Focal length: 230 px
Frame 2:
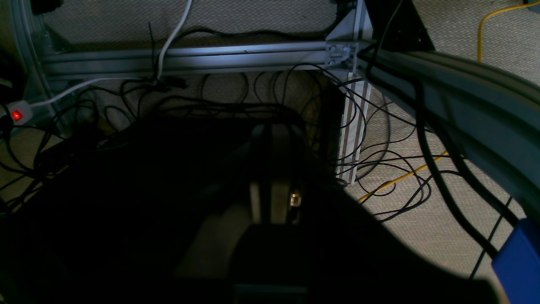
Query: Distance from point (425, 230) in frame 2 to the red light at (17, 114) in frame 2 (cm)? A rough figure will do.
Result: Around 116 centimeters.
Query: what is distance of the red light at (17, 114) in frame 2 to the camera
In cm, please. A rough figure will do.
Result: 49 centimeters.
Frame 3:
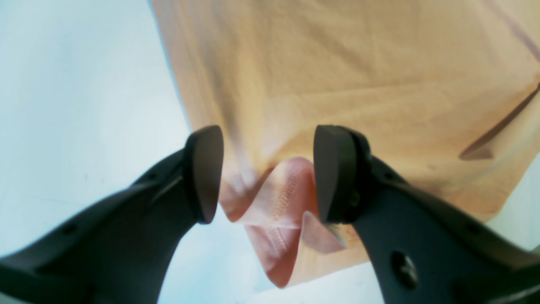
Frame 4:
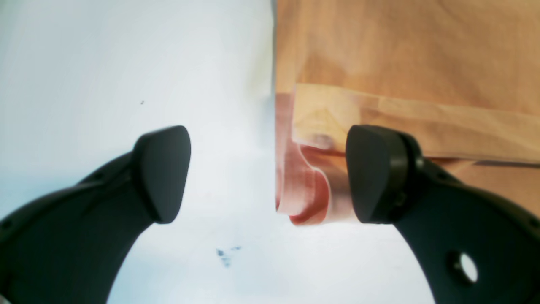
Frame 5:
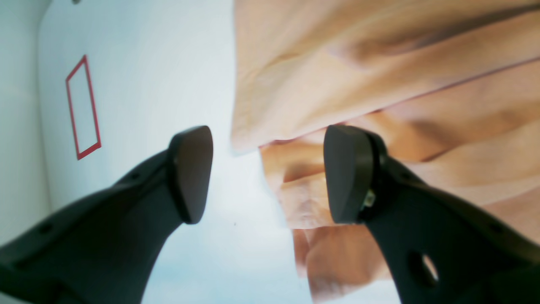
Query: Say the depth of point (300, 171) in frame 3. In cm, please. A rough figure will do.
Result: Maybe 15 centimeters.
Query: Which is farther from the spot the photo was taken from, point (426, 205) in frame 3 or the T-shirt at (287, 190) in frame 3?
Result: The T-shirt at (287, 190) in frame 3 is deeper.
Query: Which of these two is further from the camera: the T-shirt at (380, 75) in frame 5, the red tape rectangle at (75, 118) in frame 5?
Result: It would be the red tape rectangle.
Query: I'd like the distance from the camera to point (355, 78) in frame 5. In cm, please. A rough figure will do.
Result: That's 16 centimeters.
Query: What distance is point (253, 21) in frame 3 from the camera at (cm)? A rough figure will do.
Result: It's roughly 17 centimeters from the lens.
